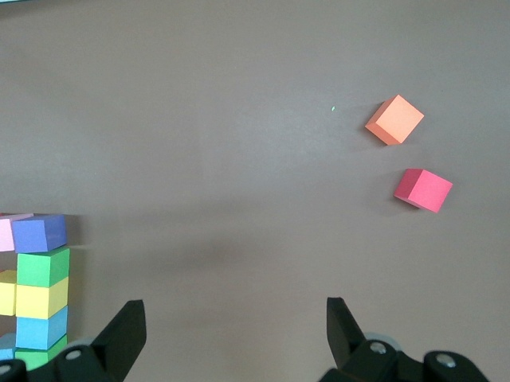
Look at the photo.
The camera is 60.5 cm above the work surface.
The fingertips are 44.8 cm off the work surface.
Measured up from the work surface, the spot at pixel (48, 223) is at 5.0 cm.
